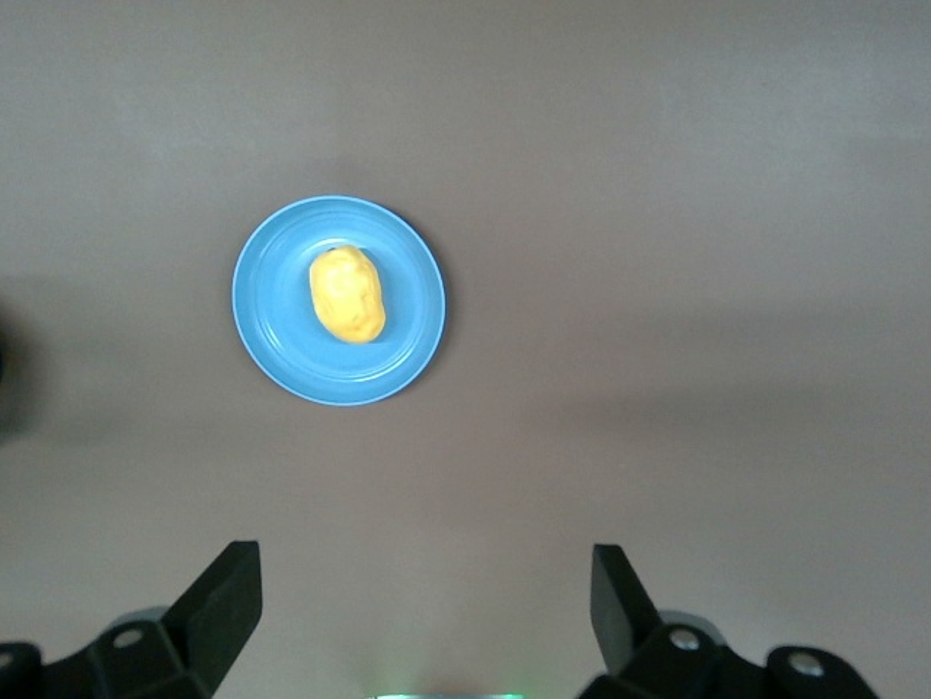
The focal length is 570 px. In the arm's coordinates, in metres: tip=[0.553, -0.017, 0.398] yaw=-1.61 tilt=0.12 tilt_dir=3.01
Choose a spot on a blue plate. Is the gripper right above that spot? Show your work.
Blue plate: at (325, 370)
Spot straight below the gripper: (458, 318)
Error right in the image ~ -0.132 m
Error up in the image ~ -0.049 m
Image right, in the arm's axes = (cos(yaw), sin(yaw)) = (cos(-1.61), sin(-1.61)) = (-0.039, -0.999)
Image up, in the arm's axes = (-sin(yaw), cos(yaw)) = (0.999, -0.039)
Move = error right * image right + error up * image up = -0.132 * (-0.039, -0.999) + (-0.049) * (0.999, -0.039) = (-0.044, 0.134) m
New position = tip + move = (0.553, -0.017) + (-0.044, 0.134) = (0.509, 0.117) m
Length of the move = sqrt((-0.044)**2 + 0.134**2) = 0.141 m
Lined up (within 0.02 m)? 0.141 >= 0.02, so no
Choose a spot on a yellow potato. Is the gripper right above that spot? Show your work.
Yellow potato: at (344, 275)
Spot straight below the gripper: (458, 318)
Error right in the image ~ -0.098 m
Error up in the image ~ 0.048 m
Image right, in the arm's axes = (cos(yaw), sin(yaw)) = (cos(-1.61), sin(-1.61)) = (-0.039, -0.999)
Image up, in the arm's axes = (-sin(yaw), cos(yaw)) = (0.999, -0.039)
Move = error right * image right + error up * image up = -0.098 * (-0.039, -0.999) + 0.048 * (0.999, -0.039) = (0.052, 0.096) m
New position = tip + move = (0.553, -0.017) + (0.052, 0.096) = (0.605, 0.079) m
Length of the move = sqrt(0.052**2 + 0.096**2) = 0.109 m
Lined up (within 0.02 m)? 0.109 >= 0.02, so no
